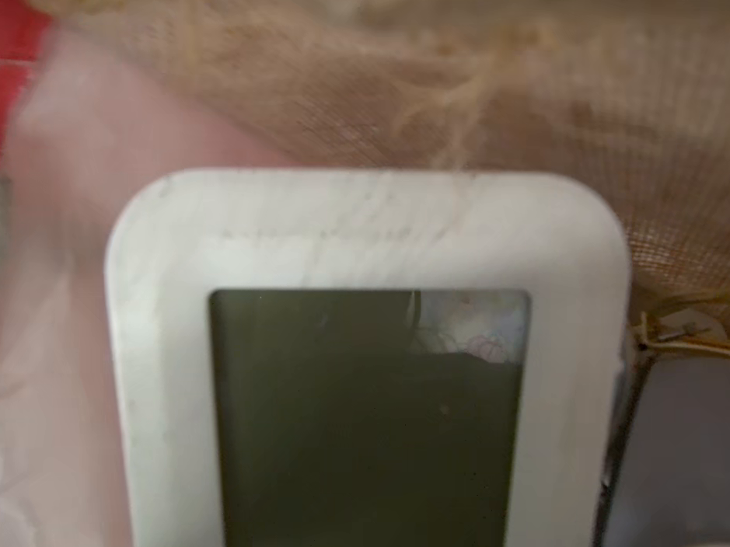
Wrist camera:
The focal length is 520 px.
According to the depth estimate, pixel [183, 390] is 65 millimetres from the camera.
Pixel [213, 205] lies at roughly 61 millimetres from the camera.
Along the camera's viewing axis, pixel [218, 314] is 64 millimetres out.
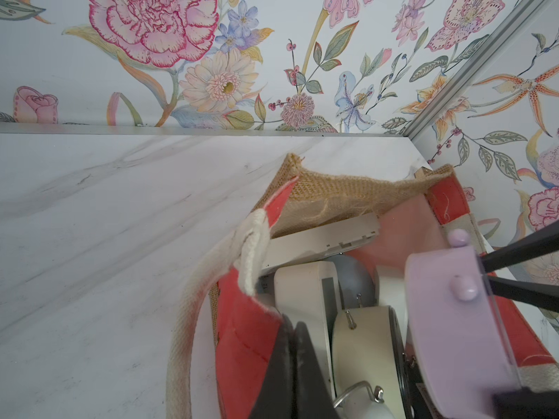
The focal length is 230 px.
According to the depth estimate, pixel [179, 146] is 418 millimetres from the camera.
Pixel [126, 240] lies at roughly 315 millimetres from the camera.
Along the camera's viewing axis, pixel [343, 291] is 224 millimetres out.
